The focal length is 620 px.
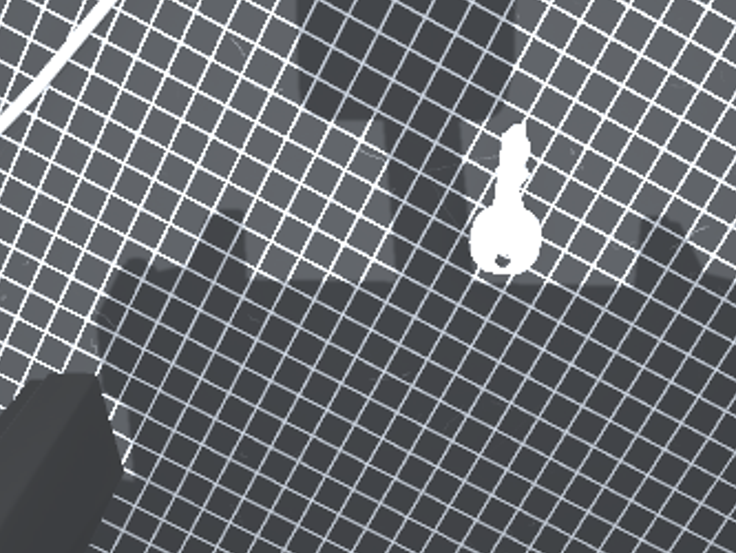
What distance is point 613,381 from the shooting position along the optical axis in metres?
0.17

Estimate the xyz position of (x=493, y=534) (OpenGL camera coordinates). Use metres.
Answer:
(0.036, -0.073, -0.182)

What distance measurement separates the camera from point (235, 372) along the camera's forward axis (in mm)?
176

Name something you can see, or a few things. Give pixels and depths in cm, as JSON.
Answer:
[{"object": "key", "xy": [507, 213], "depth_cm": 15.9}]

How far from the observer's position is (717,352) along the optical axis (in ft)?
0.55

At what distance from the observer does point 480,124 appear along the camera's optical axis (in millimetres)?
158

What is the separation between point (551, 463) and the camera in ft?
0.58

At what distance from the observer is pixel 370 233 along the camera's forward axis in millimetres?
165

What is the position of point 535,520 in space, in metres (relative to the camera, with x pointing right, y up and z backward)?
(0.048, -0.069, -0.180)

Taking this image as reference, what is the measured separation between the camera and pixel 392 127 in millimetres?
159

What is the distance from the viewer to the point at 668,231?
161 mm

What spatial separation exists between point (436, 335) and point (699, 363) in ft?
0.24
